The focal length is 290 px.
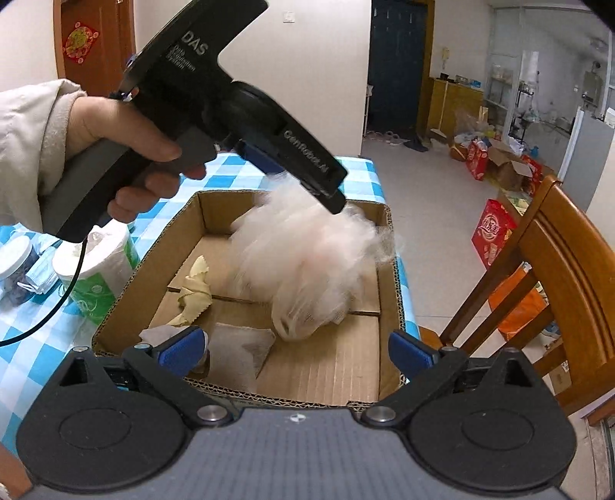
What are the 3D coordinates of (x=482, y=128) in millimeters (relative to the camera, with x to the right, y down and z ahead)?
(2340, -1723, 2778)

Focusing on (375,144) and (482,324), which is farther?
(375,144)

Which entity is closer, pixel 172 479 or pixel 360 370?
pixel 172 479

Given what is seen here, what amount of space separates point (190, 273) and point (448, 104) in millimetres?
3749

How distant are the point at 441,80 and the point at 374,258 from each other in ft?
12.042

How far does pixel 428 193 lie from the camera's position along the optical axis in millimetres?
2137

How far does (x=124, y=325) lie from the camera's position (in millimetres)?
238

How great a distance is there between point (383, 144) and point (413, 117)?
3.224ft

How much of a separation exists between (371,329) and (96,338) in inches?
10.34

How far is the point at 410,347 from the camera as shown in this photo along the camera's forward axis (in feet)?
0.353

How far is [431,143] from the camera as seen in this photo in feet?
10.180

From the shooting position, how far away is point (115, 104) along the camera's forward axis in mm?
111

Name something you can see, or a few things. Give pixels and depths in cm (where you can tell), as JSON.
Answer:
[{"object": "fluffy white mesh puff", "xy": [308, 258]}, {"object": "yellow cloth", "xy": [196, 292], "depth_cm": 28.9}, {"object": "open cardboard box", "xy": [388, 308], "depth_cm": 25.7}, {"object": "grey cloth", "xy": [238, 354], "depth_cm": 24.5}]

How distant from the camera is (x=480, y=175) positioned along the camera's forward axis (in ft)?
7.983

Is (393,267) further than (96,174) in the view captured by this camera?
Yes

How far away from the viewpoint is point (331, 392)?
23.5cm

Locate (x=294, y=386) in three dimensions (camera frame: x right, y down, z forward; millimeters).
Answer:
(-4, 109, 240)

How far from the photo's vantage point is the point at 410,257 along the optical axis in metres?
1.547
